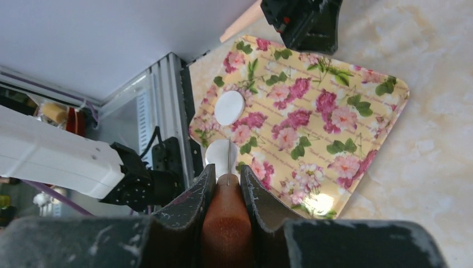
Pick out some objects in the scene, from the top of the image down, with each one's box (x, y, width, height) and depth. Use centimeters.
- floral cutting board: [189, 36, 220, 182]; 34.7 cm
- white round disc: [215, 91, 30, 35]; 42.6 cm

